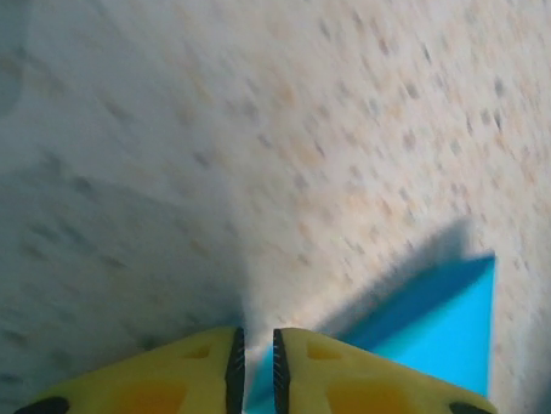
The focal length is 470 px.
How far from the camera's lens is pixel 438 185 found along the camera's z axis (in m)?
0.125

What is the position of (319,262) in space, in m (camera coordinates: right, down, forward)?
(0.010, 0.012, 0.105)

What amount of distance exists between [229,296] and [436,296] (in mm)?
61

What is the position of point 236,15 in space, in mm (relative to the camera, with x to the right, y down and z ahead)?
(-7, -32, 76)

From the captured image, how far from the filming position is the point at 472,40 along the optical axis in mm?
117

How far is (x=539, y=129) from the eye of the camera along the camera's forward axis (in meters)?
0.150

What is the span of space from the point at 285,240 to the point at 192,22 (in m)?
0.046

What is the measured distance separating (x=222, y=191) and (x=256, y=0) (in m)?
0.033

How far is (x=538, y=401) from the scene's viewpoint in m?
0.216

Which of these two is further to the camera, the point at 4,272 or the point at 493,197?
the point at 493,197

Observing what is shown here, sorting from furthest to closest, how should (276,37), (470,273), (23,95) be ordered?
(470,273)
(276,37)
(23,95)

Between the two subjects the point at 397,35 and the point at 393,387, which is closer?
the point at 393,387

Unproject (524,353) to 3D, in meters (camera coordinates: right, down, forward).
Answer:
(0.097, 0.057, 0.192)

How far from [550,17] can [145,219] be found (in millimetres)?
130

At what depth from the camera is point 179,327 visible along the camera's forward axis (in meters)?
0.087

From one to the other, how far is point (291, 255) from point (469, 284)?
0.186 ft

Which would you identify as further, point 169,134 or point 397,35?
point 397,35

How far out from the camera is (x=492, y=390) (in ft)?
0.596

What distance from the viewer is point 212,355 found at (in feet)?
0.254

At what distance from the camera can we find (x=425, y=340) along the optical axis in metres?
0.122

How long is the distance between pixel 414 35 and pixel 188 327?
7.8 centimetres

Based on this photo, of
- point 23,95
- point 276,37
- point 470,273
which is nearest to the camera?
point 23,95

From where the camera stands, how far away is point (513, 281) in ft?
0.552
